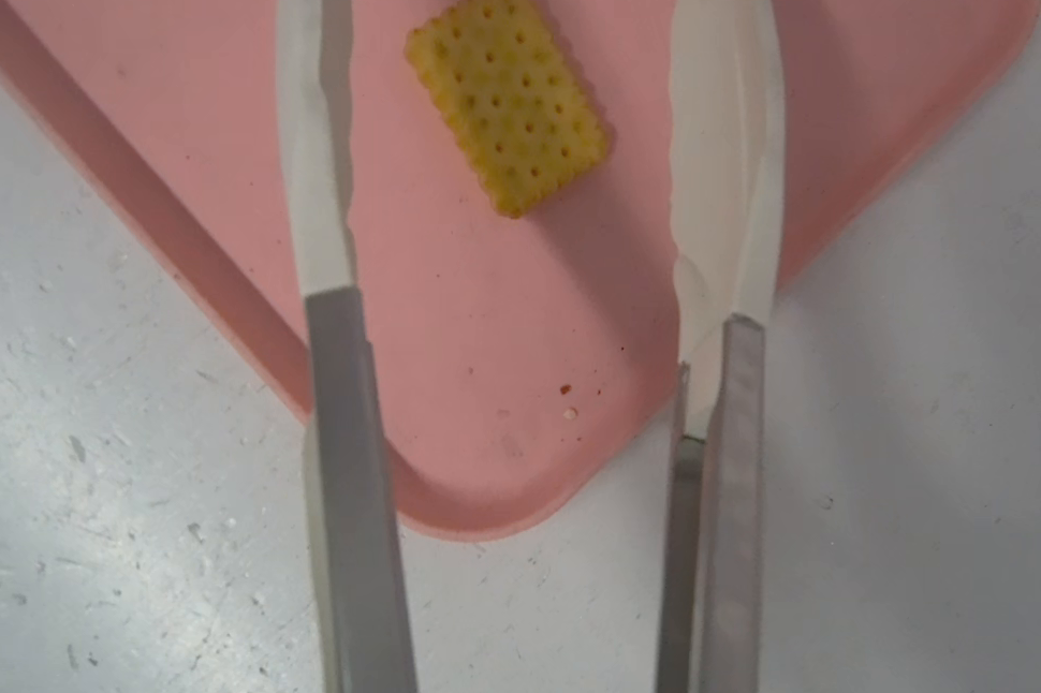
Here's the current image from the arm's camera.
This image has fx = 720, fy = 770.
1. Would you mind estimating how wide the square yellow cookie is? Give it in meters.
about 0.032 m
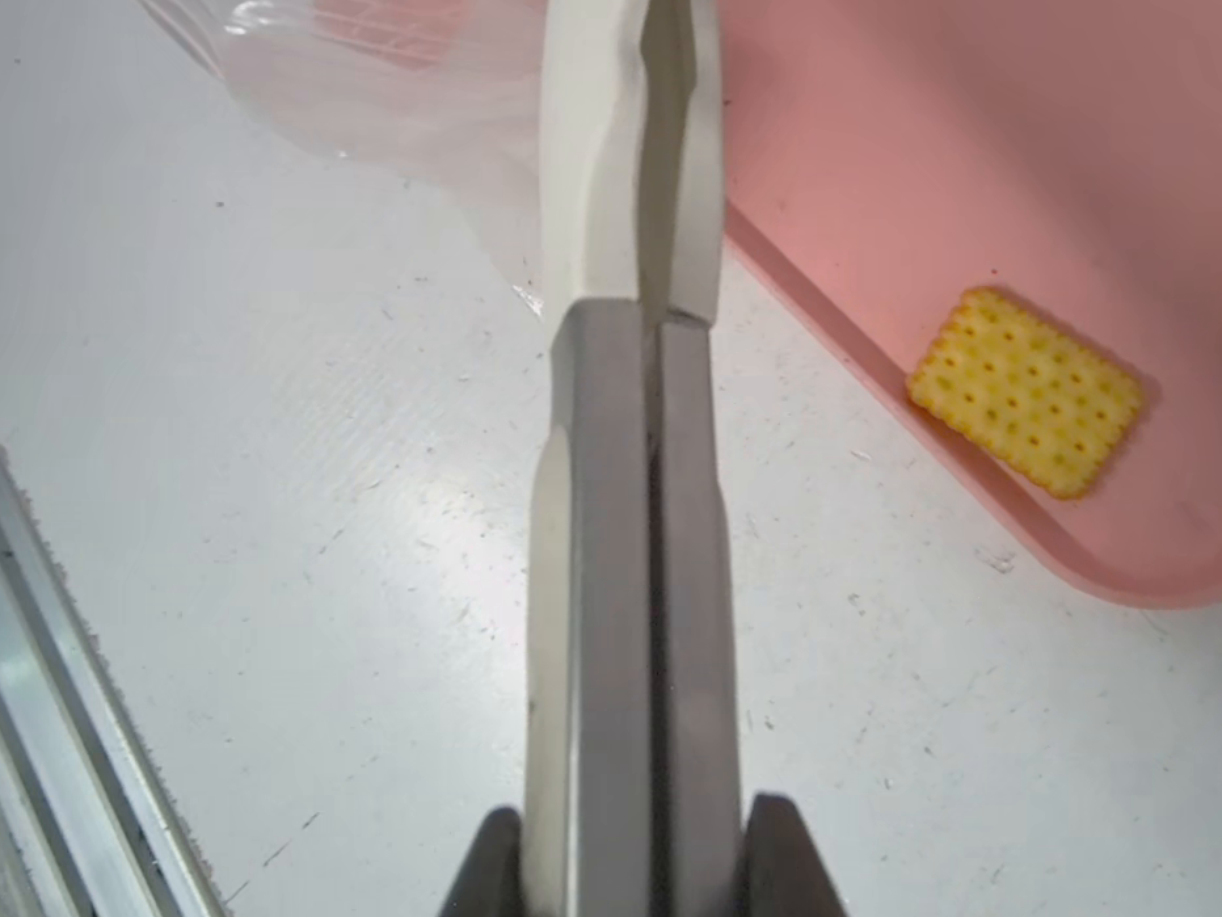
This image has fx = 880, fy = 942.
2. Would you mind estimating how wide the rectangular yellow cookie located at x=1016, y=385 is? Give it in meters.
about 0.032 m
